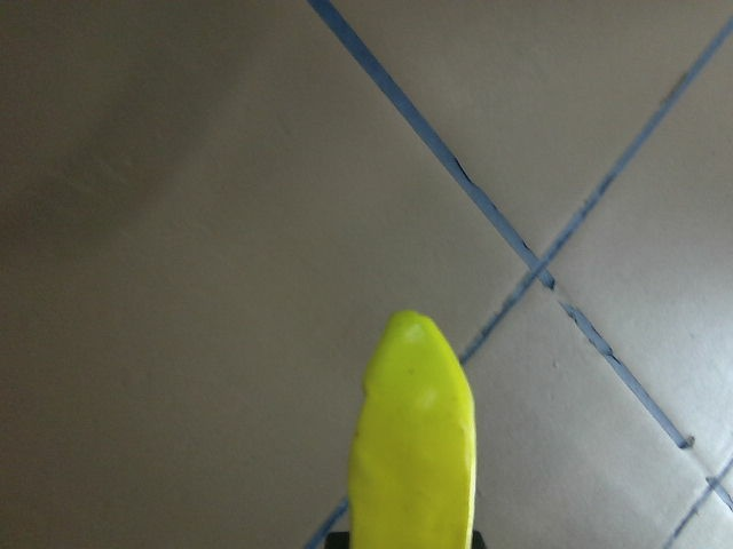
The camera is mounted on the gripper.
Operator: Which one is more in the foreground, the point at [20, 90] or the point at [280, 518]?
Robot: The point at [20, 90].
Operator: Which one is more in the foreground, the point at [645, 351] or the point at [305, 325]?
Robot: The point at [305, 325].
Operator: Which one is more in the foreground, the point at [561, 353] or the point at [213, 488]?
Robot: The point at [213, 488].
Operator: How far off is the point at [636, 184] from whoever took this picture? I need it in mm.
Robot: 432 mm.
